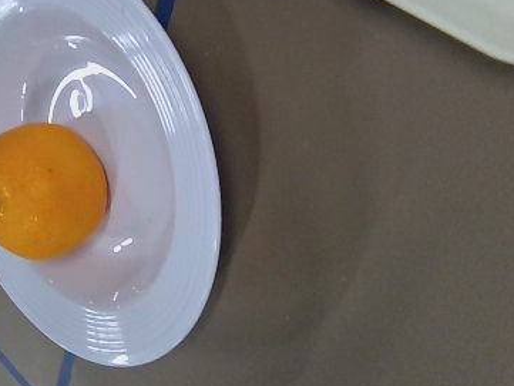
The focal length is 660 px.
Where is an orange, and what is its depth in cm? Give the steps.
Position in the image: (39, 183)
Opposite edges: (39, 124), (39, 258)
Apparent span = 258 - 124 = 134 px
Actual span ≈ 7.0 cm
Depth = focal length · actual span / apparent span = 660 · 7.0 / 134 = 34.5 cm
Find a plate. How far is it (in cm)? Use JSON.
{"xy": [51, 40], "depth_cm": 33.9}
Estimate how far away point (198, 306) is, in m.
0.288
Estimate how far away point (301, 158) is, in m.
0.274
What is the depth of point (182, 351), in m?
0.361
